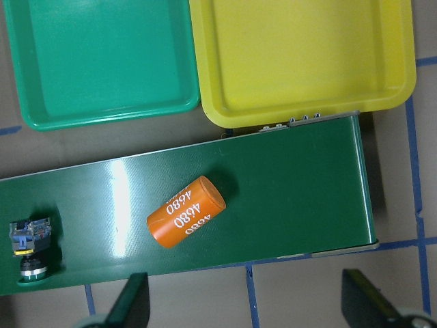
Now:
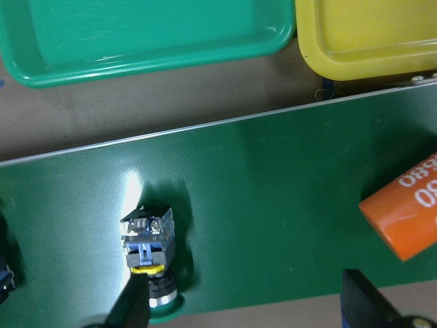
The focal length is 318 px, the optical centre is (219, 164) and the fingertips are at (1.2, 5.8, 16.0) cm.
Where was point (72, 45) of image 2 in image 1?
[65, 104]
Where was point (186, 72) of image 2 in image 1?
[138, 122]
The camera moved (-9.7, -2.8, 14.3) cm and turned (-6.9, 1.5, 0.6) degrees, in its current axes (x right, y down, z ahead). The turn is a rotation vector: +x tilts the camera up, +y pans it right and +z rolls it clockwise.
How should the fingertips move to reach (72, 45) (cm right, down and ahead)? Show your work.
In image 1: (65, 104)
Lens distortion: small
Corrected for the turn = (65, 104) rotated by (6.9, -1.5, -0.6) degrees = (49, 64)
Disparity in x = 49 − 72 = -23 px
Pixels from centre = 49 − 219 = -170 px
Depth = (focal length × move right − pixels from centre × move ahead) / disparity = (318 × (-9.7) − (-170) × 14.3) / (-23) = (-3084.6 − (-2431)) / (-23) = -653.6 / (-23) = 28.4 cm
Right of the camera = (x − centre x) × depth / focal length = (72 − 219) × 28.4 / 318 = -13.1 cm
Down from the camera = (y − centre y) × depth / focal length = (45 − 164) × 28.4 / 318 = -10.6 cm
From the fingertips = (right, down, depth) − fingertips = (-13.1, -10.6, 28.4) − (1.2, 5.8, 16.0) = (-14.3, -16.4, 12.4) cm
Between the fingers? no
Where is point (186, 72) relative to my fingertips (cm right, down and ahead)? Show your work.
In image 1: (138, 122)
Lens distortion: small
Corrected for the turn = (138, 122) rotated by (6.9, -1.5, -0.6) degrees = (126, 83)
Disparity in x = 126 − 186 = -60 px
Pixels from centre = 126 − 219 = -93 px
Depth = (focal length × move right − pixels from centre × move ahead) / disparity = (318 × (-9.7) − (-93) × 14.3) / (-60) = (-3084.6 − (-1329.9)) / (-60) = -1754.7 / (-60) = 29.2 cm
Right of the camera = (x − centre x) × depth / focal length = (186 − 219) × 29.2 / 318 = -3.0 cm
Down from the camera = (y − centre y) × depth / focal length = (72 − 164) × 29.2 / 318 = -8.4 cm
From the fingertips = (right, down, depth) − fingertips = (-3.0, -8.4, 29.2) − (1.2, 5.8, 16.0) = (-4.2, -14.2, 13.2) cm
Between the fingers? no
